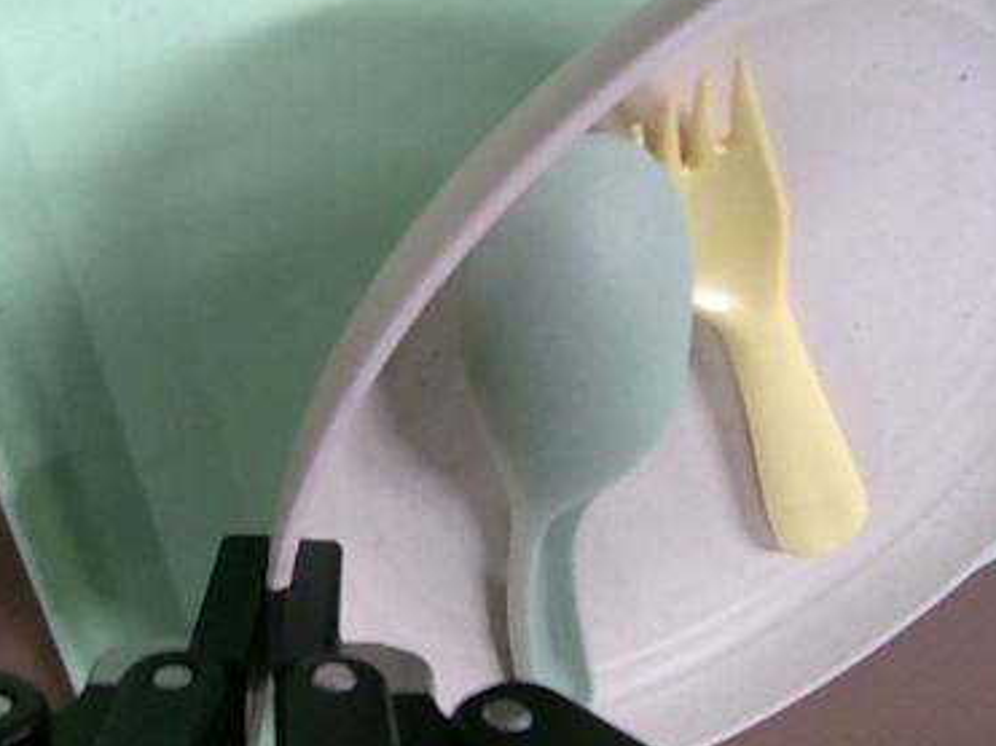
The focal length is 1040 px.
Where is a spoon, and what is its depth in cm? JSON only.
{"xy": [578, 288], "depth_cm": 14.6}
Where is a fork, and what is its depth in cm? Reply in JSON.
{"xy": [726, 175], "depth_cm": 16.6}
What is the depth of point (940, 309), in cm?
19.2
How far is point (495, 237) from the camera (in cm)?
15.0
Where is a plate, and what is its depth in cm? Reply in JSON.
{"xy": [965, 41], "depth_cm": 16.0}
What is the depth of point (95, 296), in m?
0.191
